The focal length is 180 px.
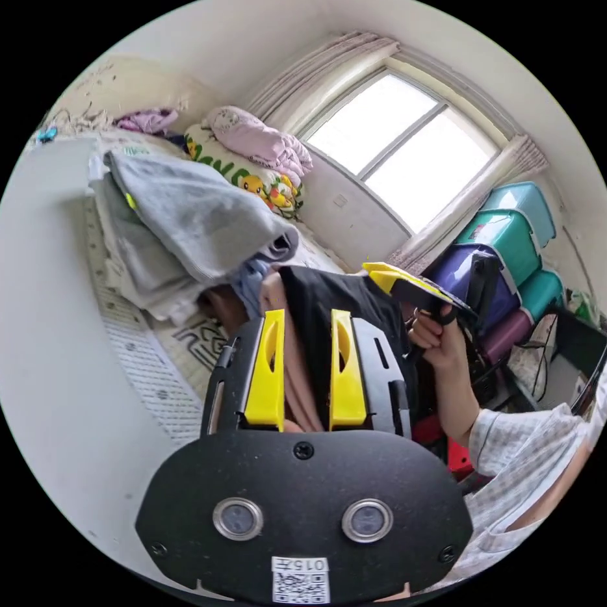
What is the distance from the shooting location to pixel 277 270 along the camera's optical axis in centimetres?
24.8

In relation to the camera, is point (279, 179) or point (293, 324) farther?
point (279, 179)

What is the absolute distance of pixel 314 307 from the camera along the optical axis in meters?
0.225

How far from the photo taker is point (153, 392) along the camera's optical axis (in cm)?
13.5

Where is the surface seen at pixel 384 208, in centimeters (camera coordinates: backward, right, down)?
(-135.3, 68.9, -82.0)

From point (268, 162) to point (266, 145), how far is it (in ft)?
0.357

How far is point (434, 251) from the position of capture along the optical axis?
3.635 feet

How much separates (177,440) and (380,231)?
1661mm

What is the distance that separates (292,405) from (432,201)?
195.7 centimetres

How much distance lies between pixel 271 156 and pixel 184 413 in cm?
119.2

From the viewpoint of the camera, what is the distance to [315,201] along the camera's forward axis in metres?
1.501

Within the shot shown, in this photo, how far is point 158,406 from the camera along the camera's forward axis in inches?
5.08

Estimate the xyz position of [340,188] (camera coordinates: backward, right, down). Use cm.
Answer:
(-140.1, 31.6, -100.7)

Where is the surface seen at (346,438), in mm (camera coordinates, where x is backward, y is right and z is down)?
(-48, 13, 43)

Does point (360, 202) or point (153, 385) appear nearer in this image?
point (153, 385)

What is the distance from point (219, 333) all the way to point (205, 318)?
1.25 inches

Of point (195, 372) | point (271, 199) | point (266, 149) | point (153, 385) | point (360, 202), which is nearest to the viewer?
point (153, 385)

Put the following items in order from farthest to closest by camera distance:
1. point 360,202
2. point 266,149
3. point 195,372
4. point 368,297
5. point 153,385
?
point 360,202, point 266,149, point 368,297, point 195,372, point 153,385

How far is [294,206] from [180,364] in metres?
1.497

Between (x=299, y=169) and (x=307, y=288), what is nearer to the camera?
(x=307, y=288)

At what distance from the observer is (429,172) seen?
1.217m

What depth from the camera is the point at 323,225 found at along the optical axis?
1.538m

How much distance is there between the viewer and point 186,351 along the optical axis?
19.7cm
